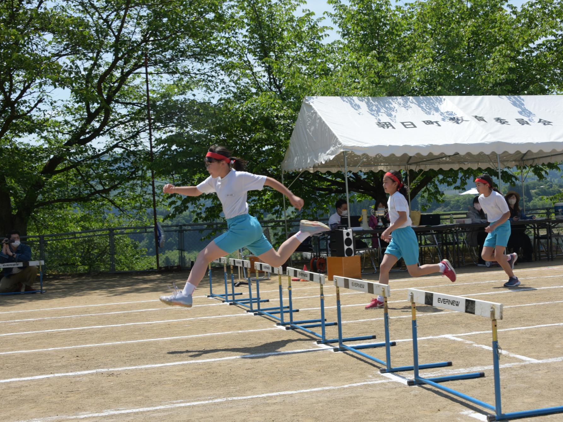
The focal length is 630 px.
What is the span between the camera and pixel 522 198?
2164 cm

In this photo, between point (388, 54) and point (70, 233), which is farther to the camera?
point (388, 54)

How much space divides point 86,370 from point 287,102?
1509cm

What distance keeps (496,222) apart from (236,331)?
16.1 feet

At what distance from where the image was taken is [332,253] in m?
13.9

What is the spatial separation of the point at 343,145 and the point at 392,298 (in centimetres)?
454

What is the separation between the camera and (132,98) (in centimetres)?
2358

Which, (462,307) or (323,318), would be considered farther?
(323,318)

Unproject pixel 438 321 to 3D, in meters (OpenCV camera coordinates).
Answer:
(1.95, 1.37, 7.83)

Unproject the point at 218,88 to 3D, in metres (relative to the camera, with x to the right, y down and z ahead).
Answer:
(-2.27, -4.37, 22.69)

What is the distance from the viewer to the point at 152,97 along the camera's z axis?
22112 millimetres

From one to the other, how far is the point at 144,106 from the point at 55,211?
909 cm

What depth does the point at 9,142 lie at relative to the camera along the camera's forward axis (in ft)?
72.3

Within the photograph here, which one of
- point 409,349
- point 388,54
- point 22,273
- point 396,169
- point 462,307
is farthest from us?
point 388,54

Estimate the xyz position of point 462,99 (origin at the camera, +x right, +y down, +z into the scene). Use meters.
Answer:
(4.86, -3.00, 16.92)

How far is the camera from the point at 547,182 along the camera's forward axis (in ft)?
95.3

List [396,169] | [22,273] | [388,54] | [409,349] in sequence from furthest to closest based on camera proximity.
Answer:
[388,54] > [396,169] > [22,273] > [409,349]

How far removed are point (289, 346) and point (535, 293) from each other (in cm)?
513

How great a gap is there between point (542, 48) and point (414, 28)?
16.4ft

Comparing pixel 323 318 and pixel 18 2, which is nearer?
pixel 323 318

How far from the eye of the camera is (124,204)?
82.0ft

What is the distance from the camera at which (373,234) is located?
16.1m

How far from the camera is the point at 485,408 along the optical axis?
4.24m
